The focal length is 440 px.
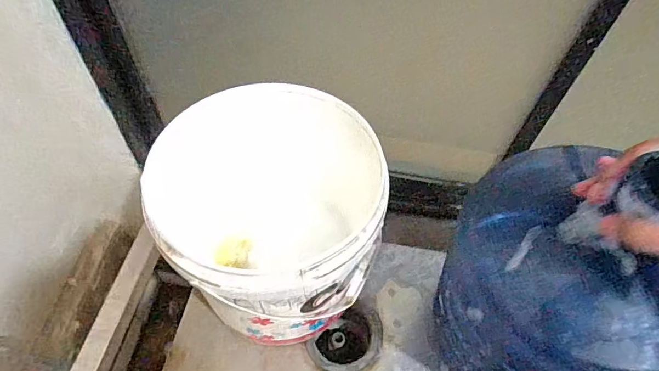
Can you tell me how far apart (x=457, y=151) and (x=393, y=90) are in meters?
0.163

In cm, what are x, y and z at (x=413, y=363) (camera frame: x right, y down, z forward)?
(13.6, 28.8, 70.6)

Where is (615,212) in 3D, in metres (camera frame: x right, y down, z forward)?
(0.221, 0.021, 0.336)

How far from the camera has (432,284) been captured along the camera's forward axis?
2.540 ft

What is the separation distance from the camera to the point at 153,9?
674mm

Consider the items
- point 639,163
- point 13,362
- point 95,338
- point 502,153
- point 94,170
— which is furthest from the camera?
point 94,170

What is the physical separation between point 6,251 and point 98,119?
0.348 meters

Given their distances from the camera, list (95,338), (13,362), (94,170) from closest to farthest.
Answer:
(95,338), (13,362), (94,170)

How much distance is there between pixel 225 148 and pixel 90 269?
25.83 inches

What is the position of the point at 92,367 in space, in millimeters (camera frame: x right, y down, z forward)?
(-280, 215, 514)

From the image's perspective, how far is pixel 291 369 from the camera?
0.700m

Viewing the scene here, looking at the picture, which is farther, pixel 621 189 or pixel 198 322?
pixel 198 322

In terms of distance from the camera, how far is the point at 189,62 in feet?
2.459

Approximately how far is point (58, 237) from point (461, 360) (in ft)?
3.002

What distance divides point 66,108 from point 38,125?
7.0cm

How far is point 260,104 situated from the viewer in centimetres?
64.7

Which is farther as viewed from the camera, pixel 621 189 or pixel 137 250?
pixel 137 250

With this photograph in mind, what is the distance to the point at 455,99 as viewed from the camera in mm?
759

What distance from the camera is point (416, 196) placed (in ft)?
2.623

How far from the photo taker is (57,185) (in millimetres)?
1002

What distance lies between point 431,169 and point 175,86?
0.476 meters

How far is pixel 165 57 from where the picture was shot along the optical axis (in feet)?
2.370

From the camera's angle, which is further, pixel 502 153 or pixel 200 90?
pixel 200 90
